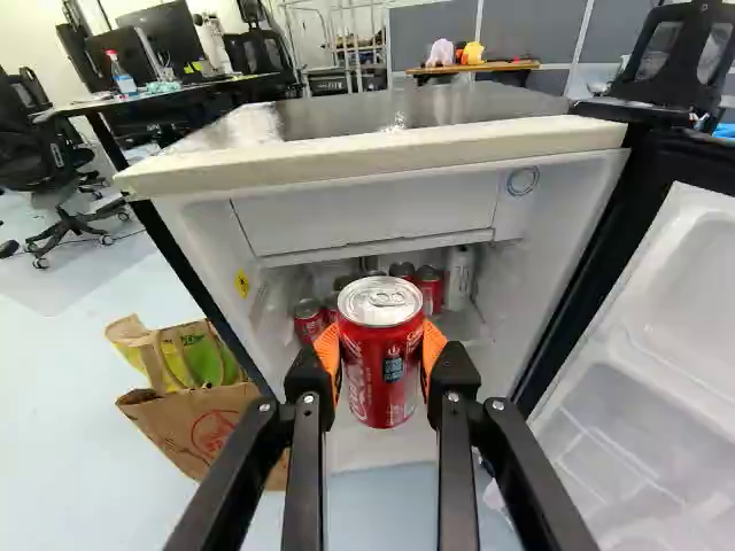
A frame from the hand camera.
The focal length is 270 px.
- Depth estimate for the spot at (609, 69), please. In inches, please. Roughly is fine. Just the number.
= 90
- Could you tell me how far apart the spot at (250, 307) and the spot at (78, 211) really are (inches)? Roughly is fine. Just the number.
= 120
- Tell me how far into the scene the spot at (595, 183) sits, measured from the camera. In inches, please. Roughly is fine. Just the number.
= 10
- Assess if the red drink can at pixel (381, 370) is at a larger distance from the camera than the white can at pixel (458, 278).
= No
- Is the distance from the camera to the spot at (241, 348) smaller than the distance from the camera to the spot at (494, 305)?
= Yes
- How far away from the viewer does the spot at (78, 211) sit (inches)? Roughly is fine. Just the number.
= 87
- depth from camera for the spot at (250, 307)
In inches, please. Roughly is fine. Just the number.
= 14
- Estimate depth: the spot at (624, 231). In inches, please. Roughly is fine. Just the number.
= 10
